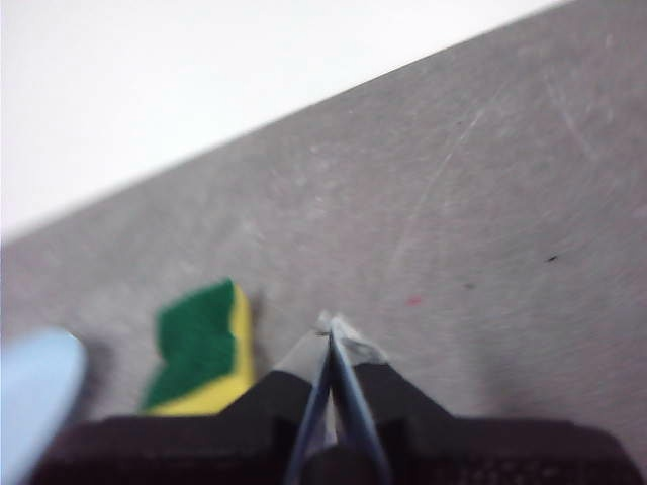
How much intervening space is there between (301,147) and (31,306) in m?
0.397

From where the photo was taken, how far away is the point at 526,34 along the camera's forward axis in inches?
24.40

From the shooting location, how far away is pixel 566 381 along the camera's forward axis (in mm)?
221

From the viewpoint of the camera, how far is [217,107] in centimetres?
76.0

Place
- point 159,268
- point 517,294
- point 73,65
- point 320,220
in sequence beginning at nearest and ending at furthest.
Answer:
1. point 517,294
2. point 320,220
3. point 159,268
4. point 73,65

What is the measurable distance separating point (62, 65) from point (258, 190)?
42.0cm

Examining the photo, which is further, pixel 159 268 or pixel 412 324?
pixel 159 268

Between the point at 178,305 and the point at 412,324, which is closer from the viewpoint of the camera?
the point at 412,324

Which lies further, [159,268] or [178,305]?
[159,268]

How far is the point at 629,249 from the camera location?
0.879 feet

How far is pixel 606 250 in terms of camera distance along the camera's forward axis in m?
0.274

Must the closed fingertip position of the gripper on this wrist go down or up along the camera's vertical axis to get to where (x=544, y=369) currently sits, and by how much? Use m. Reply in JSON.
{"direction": "down", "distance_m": 0.039}

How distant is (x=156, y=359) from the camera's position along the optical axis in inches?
14.72

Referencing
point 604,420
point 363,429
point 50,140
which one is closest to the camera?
point 363,429

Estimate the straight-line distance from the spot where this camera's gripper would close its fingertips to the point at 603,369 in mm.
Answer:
159

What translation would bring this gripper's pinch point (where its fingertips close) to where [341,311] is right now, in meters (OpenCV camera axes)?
(0.007, 0.025, 0.193)

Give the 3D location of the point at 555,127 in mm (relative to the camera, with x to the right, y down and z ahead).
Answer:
(197, -100, 404)

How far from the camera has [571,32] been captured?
56.0cm

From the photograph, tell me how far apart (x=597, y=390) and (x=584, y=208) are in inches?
5.56

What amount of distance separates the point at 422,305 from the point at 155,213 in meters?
0.480

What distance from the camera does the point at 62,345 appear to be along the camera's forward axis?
409mm

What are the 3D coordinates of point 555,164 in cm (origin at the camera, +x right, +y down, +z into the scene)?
(17.7, -6.1, 36.2)

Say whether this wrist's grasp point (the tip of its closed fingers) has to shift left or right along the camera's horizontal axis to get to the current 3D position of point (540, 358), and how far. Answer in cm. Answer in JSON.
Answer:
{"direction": "right", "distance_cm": 10.8}

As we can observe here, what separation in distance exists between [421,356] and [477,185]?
0.176m

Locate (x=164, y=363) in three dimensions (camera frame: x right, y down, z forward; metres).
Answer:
(-0.113, 0.083, 0.310)

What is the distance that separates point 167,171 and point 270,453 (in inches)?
32.22

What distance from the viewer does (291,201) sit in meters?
0.502
